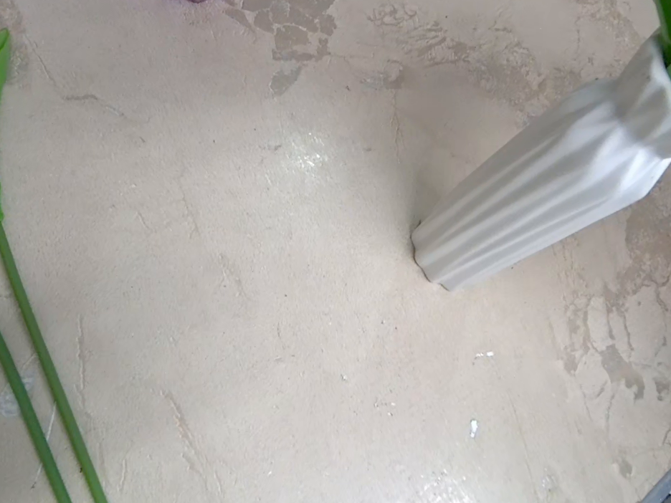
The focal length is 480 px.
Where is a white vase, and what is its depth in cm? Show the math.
Pixel: (594, 153)
Opposite edges: (528, 127), (593, 222)
Size in the image = √((593 − 528)² + (222 − 127)²) = 115 px
Actual size ≈ 5.4 cm
Distance from the camera = focal length × actual size / size in the image = 480 × 5.4 / 115 = 22.5 cm
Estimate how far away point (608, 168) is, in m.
0.21
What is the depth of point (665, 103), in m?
0.19
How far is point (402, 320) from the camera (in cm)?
32.7
